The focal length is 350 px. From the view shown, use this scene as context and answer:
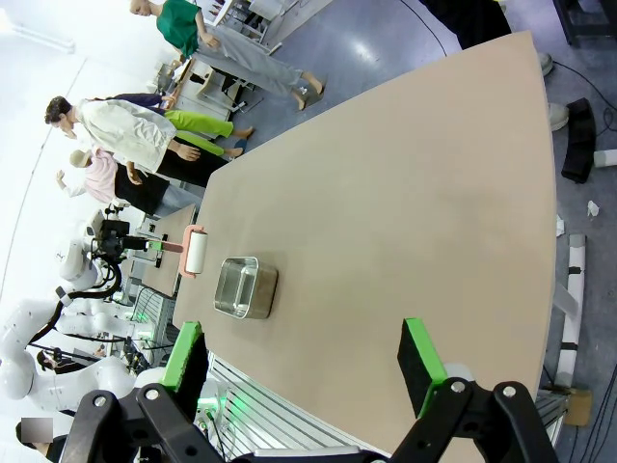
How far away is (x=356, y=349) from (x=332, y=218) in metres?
0.241

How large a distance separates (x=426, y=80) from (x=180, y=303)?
103.5cm

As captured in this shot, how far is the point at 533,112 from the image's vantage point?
1.159 ft

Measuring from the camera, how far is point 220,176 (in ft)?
3.930

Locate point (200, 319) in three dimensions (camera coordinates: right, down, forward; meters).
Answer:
(-0.323, 0.241, 0.973)

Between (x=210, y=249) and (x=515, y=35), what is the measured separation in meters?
0.966

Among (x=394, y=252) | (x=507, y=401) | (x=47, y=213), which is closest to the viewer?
(x=507, y=401)

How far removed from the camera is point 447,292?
394 millimetres

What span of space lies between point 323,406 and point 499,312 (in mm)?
303

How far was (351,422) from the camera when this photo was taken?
442mm

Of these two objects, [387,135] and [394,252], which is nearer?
[394,252]

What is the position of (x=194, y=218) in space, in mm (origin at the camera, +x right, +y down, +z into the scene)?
(-755, -126, 2190)

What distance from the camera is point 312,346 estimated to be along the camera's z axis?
557 millimetres

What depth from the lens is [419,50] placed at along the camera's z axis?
1.734 meters

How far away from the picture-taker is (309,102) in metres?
2.729

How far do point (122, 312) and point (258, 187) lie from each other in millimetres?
2433

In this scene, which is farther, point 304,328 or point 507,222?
point 304,328

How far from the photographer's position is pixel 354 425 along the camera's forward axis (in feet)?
1.426

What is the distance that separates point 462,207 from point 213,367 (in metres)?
1.017

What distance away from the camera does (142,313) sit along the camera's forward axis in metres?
2.370

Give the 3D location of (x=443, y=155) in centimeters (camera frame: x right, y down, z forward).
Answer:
(18.8, -11.5, 45.7)

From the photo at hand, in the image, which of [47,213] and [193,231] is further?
[47,213]

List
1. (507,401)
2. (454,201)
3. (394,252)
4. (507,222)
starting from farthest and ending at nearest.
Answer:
(394,252)
(454,201)
(507,222)
(507,401)
